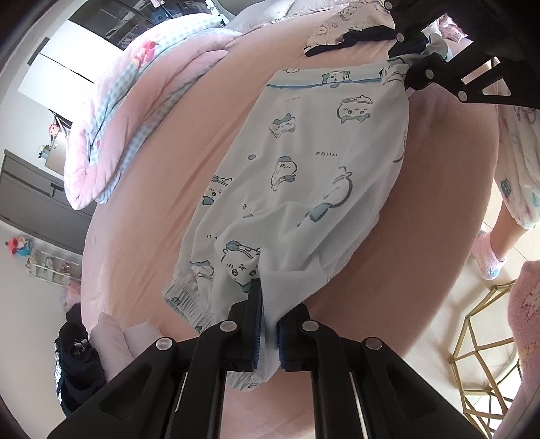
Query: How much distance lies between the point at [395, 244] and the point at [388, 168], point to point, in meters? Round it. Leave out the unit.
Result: 0.05
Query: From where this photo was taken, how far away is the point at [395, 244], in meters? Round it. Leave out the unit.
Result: 0.11
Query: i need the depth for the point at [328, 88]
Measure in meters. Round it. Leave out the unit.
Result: 0.18
